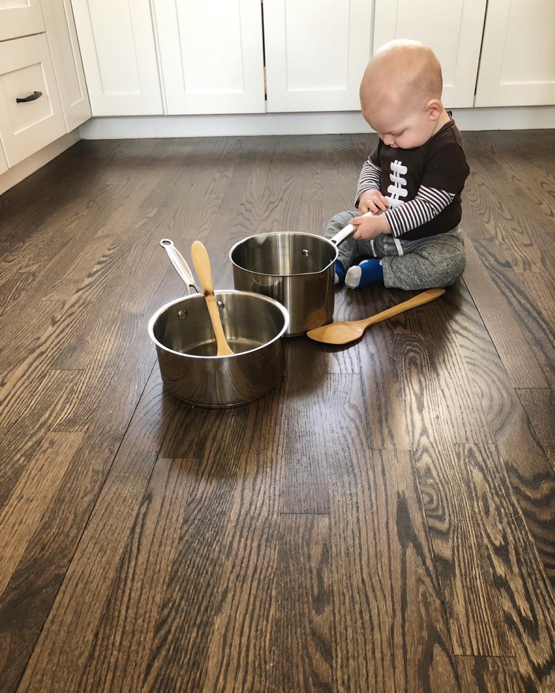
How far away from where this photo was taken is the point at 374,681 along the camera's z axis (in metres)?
0.58

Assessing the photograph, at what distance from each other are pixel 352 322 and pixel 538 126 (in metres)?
1.75

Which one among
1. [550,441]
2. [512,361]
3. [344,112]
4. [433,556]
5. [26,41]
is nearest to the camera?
[433,556]

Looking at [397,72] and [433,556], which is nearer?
[433,556]

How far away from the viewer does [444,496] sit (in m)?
0.78

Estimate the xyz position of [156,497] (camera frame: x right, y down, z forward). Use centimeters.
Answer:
(-15, 19, 79)

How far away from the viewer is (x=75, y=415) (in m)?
0.95

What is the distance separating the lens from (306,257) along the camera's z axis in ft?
4.01

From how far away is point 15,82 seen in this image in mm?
1910

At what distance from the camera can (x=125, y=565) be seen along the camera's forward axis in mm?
702

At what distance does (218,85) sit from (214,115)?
0.13 meters

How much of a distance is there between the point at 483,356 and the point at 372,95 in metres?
0.49

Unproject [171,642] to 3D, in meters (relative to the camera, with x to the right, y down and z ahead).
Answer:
(-0.10, 0.29, 0.62)

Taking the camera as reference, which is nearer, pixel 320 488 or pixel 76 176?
pixel 320 488

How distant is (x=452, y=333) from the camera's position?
113 centimetres

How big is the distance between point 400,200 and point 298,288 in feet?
1.12

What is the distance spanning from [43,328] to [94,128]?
5.24ft

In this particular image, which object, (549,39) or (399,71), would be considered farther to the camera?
(549,39)

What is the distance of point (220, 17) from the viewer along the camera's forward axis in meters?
2.23

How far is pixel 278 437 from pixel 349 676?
0.35 m

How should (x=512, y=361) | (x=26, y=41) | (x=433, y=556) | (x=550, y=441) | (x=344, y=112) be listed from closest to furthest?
1. (x=433, y=556)
2. (x=550, y=441)
3. (x=512, y=361)
4. (x=26, y=41)
5. (x=344, y=112)

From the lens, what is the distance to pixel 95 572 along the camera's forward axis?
696 millimetres

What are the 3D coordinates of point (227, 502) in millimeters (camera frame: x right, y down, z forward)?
(-62, 193, 781)
